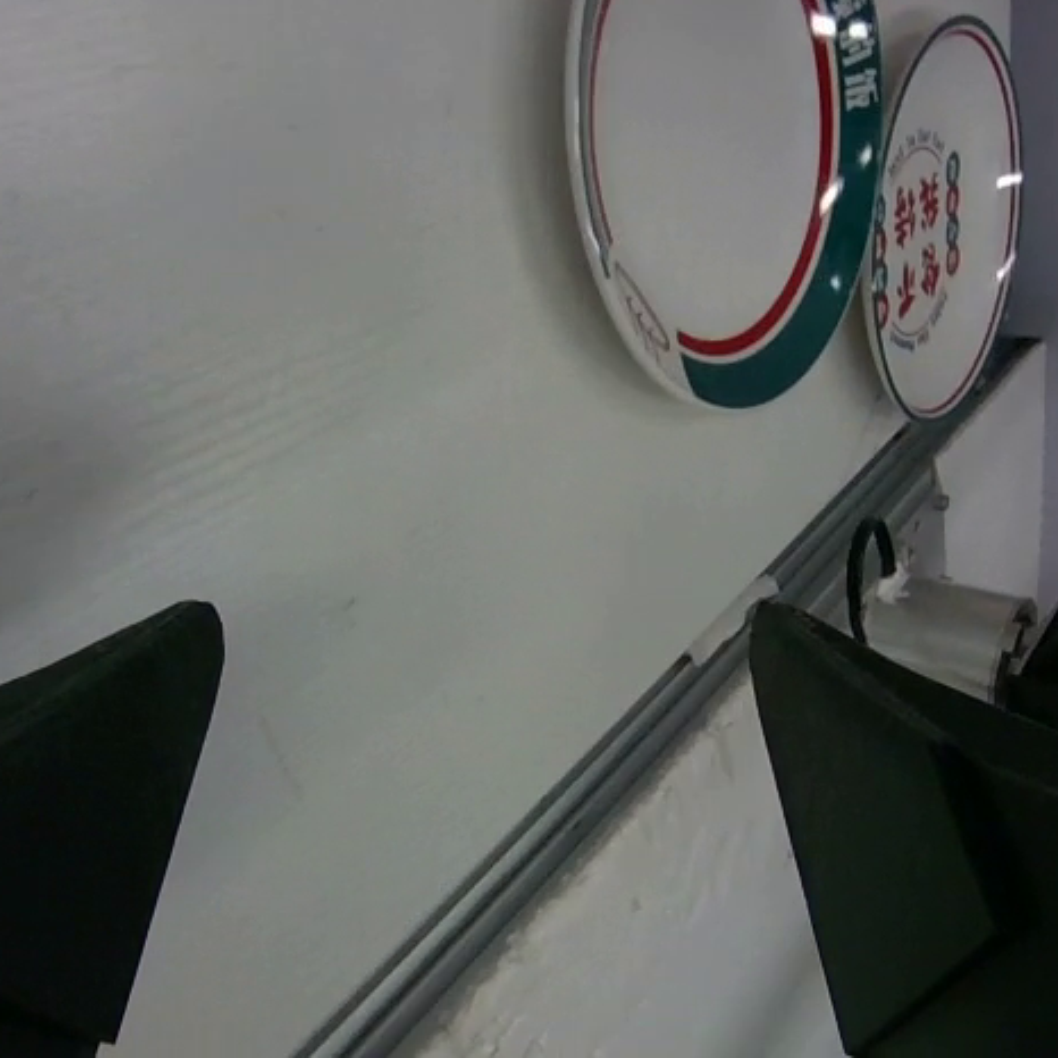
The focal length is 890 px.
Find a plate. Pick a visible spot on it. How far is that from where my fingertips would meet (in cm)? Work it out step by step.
Where the fingertips would meet: pixel (482, 623), depth ~ 14.9 cm
Plate: pixel (947, 207), depth ~ 48.5 cm
Forward = object depth - fingertip depth = 48.5 - 14.9 = 33.6 cm
Right of the fingertips ~ 24.3 cm
Down from the fingertips ~ -19.1 cm
Straight-line distance = sqrt(forward**2 + right**2 + down**2) = sqrt(33.6**2 + 24.3**2 + (-19.1)**2) = 45.7 cm
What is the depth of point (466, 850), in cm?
29.2
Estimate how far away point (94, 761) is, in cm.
10.6
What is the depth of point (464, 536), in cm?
26.7
